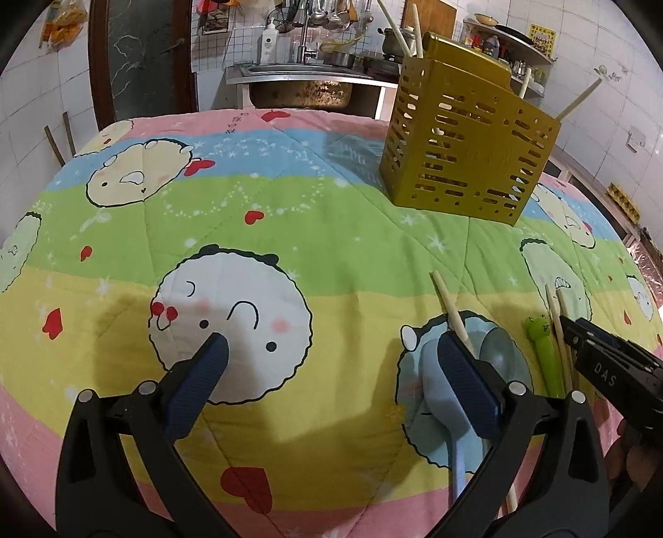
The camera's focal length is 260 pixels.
Measured from the camera, the point at <127, 267> is 13.4 centimetres away.
The z-distance from the camera to the point at <471, 295> is 15.7 centimetres.
Of the point at <364, 375> and the point at <174, 104>, the more distant from the viewpoint is the point at <174, 104>.
distance from the point at <471, 295> to the point at <127, 267> is roughly 23.7 centimetres
Depth-wise, the point at <180, 163> exceeds the point at <194, 333> by 10.1 centimetres.
